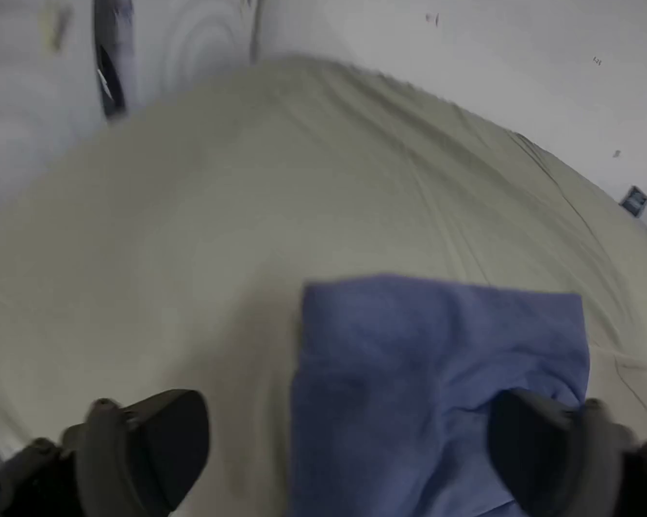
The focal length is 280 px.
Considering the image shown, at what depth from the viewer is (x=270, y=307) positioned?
19.4 cm

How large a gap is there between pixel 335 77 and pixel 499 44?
2.148 ft

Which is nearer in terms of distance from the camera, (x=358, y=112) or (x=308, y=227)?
(x=308, y=227)

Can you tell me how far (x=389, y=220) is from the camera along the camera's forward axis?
0.274m

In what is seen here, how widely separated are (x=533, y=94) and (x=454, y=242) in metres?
0.968

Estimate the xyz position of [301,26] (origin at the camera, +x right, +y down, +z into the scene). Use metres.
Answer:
(-0.105, -0.871, 0.798)

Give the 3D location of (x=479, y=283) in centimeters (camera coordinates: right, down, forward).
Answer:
(15.4, 2.5, 24.3)

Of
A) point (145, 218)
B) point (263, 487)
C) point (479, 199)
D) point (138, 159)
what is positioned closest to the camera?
point (263, 487)

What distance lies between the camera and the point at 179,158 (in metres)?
0.277

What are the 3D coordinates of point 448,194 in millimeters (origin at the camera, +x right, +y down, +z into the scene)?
(162, -85, 330)

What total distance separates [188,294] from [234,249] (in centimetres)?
5.3

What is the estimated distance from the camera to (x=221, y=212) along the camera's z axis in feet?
0.783

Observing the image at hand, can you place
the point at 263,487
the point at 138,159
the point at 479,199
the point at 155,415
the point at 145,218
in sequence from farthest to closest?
the point at 479,199 > the point at 138,159 > the point at 145,218 > the point at 263,487 > the point at 155,415

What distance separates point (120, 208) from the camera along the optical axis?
21.9cm

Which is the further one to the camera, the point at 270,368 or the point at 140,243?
the point at 140,243

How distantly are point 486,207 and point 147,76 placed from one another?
0.719m

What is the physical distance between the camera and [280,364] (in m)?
0.167

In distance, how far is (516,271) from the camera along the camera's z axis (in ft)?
0.868

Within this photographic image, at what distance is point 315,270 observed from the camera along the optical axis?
0.723ft

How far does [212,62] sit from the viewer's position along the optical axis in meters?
0.636

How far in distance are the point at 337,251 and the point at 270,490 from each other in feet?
0.607

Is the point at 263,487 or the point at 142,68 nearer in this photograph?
the point at 263,487

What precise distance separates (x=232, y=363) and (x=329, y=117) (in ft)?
1.262
